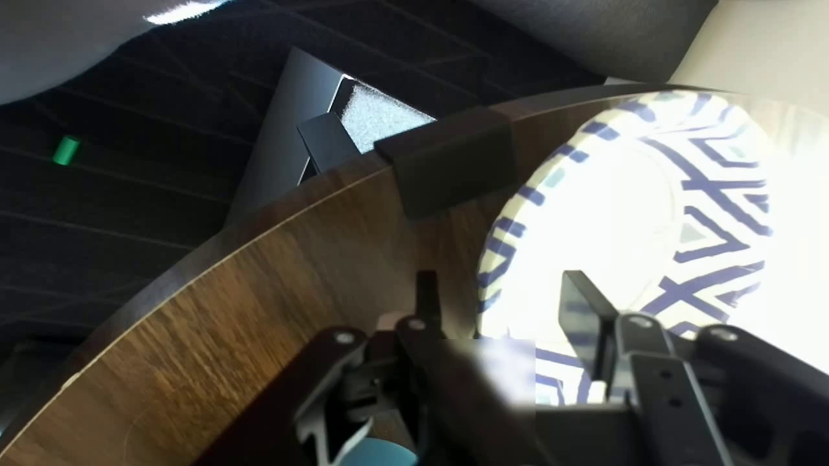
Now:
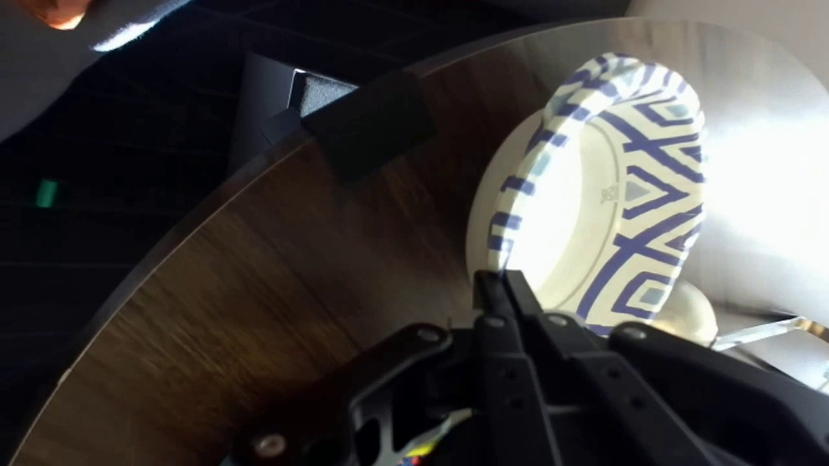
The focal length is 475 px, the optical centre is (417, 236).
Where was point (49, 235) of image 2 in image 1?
[61, 193]
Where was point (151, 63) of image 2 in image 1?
[196, 41]
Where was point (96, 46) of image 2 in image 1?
[150, 18]
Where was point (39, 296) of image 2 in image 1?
[38, 251]
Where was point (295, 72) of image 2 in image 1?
[343, 77]
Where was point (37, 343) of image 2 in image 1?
[27, 298]
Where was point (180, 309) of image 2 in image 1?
[209, 327]
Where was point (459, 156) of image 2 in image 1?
hidden
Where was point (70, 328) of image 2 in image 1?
[62, 289]
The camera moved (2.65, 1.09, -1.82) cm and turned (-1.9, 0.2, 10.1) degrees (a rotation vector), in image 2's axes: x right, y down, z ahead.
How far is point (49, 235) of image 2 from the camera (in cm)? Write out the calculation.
Same point in image 1: (61, 193)
Lens distortion: small
Without the rotation = (61, 193) rotated by (1.9, -0.2, -10.1) degrees = (55, 241)
Shift in x = 55 − 49 = 6 px, too small to triangulate
Depth ≈ 104.0 cm
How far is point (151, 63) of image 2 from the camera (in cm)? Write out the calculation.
Same point in image 1: (196, 41)
Lens distortion: small
Without the rotation = (196, 41) rotated by (1.9, -0.2, -10.1) degrees = (158, 65)
Shift in x = 158 − 151 = 7 px, too small to triangulate
Depth ≈ 99.7 cm
